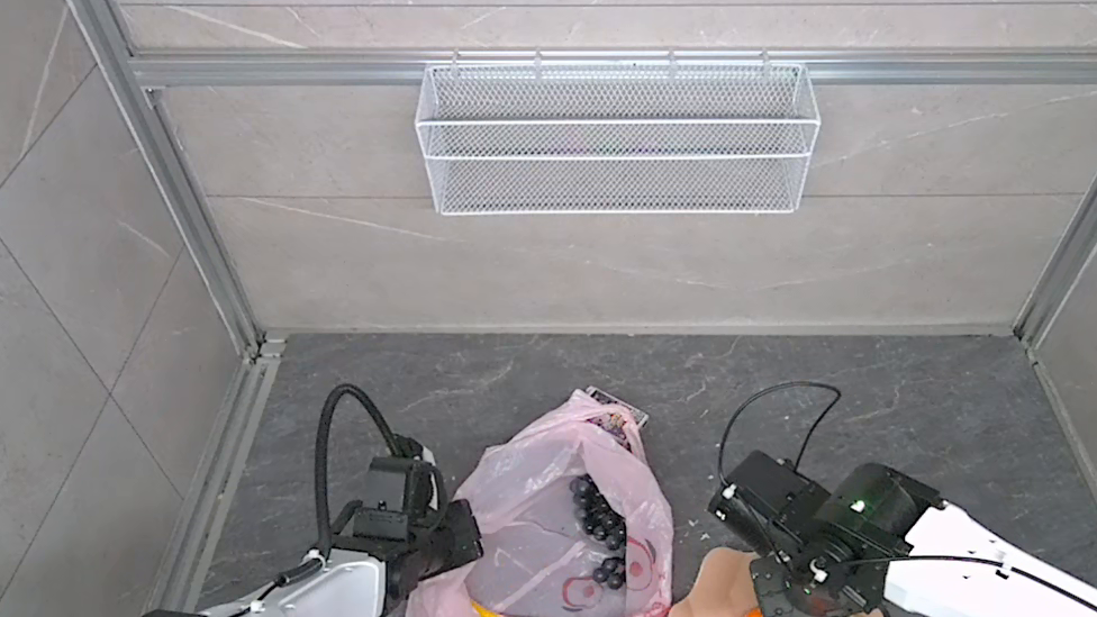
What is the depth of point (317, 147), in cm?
103.2
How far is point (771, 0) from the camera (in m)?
0.893
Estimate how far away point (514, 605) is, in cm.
95.3
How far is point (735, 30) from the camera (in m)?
0.923
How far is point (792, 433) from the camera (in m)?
1.114
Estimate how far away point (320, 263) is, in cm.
116.9
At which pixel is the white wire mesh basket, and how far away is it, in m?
(481, 155), 0.955 m
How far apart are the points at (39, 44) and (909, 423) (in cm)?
111.2
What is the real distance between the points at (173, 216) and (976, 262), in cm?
110.4
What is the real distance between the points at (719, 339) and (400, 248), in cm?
48.3
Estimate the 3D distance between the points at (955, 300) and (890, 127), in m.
0.337
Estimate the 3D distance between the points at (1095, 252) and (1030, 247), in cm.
8.0
